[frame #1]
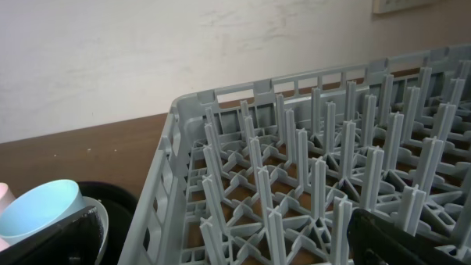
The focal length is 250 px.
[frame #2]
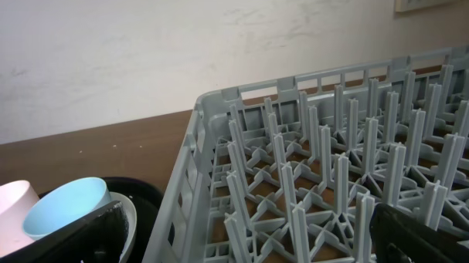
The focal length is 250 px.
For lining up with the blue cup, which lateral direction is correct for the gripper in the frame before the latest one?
left
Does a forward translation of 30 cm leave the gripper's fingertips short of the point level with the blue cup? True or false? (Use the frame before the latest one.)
false
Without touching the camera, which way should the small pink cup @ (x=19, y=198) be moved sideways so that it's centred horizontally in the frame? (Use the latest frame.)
right
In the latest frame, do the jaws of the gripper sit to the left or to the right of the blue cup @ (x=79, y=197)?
right
